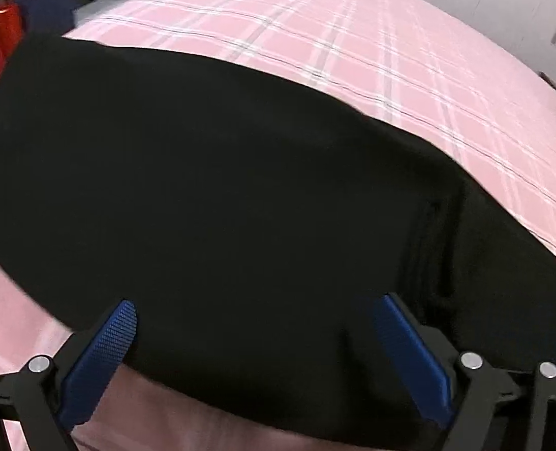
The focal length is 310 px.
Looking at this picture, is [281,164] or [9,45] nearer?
[281,164]

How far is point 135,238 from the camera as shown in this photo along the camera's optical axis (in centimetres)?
14.7

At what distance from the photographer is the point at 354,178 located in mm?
200

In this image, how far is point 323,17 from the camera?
425 mm

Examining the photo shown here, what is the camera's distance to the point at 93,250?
13.8 cm

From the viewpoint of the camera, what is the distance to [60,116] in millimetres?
172

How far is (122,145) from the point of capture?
0.573ft

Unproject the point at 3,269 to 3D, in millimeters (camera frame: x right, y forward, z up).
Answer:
(-145, 119, -26)

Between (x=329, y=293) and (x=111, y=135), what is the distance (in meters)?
0.16

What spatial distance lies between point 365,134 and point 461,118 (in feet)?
0.73

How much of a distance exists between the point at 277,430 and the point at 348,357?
4.8 centimetres

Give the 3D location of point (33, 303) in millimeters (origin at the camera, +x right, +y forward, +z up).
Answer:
(-119, 117, -40)

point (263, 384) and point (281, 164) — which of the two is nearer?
point (263, 384)

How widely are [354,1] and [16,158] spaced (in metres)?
0.69

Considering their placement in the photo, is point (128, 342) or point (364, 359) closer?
point (128, 342)

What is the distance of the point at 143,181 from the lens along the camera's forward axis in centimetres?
16.5

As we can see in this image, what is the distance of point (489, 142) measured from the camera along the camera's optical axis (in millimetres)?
325

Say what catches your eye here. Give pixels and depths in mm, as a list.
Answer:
- black pants (205, 193): 170 mm
- pink plaid bedsheet (307, 15): 411 mm
